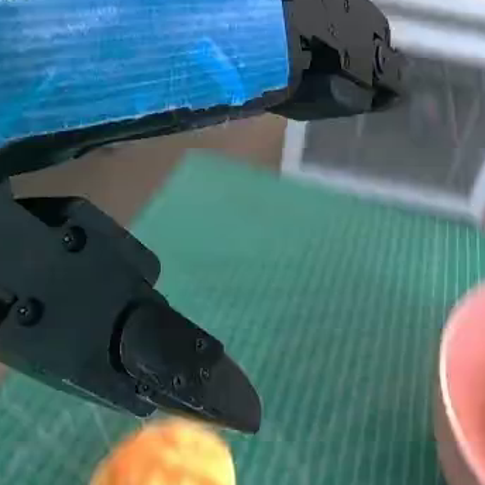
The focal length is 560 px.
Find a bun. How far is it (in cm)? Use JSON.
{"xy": [161, 480], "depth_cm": 26.1}
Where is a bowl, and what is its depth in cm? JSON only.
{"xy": [477, 419], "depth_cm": 32.5}
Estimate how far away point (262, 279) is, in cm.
44.2
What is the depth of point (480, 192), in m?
1.62
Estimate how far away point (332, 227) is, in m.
0.51
